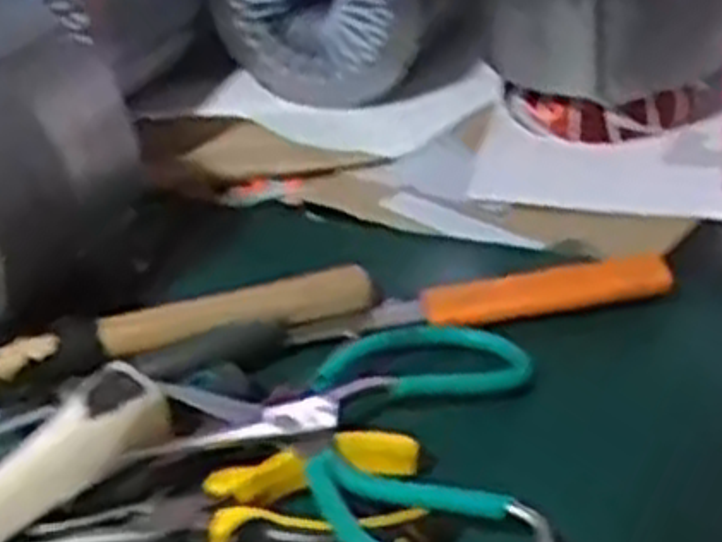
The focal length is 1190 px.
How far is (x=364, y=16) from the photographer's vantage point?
0.78 meters

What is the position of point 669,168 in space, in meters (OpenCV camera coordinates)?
(0.181, -0.060, 0.698)

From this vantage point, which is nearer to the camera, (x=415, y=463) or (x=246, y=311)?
(x=415, y=463)

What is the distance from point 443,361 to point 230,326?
0.328ft

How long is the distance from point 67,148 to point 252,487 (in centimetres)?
18.8

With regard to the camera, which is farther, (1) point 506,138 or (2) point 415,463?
(1) point 506,138

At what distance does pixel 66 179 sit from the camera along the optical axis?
0.55m

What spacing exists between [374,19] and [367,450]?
370mm

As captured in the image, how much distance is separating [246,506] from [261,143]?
33.1 centimetres

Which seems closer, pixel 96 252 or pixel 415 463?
pixel 415 463

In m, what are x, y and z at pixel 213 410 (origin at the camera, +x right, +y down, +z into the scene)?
(-0.061, 0.058, 0.495)

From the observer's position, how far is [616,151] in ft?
2.34

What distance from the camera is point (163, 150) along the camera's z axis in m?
0.72

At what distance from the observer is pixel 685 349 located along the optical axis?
1.867ft

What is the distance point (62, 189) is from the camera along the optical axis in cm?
54.8

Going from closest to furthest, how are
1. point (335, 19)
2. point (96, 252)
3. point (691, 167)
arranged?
point (96, 252) → point (691, 167) → point (335, 19)

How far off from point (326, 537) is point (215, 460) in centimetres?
6.1

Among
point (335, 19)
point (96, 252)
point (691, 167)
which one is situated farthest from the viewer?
point (335, 19)

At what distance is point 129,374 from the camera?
0.48m

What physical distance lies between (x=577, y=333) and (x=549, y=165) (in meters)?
0.20

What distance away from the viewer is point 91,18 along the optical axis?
74.3 cm

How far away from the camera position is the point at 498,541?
0.46 metres

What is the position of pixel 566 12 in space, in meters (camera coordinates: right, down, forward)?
(0.121, -0.152, 0.698)
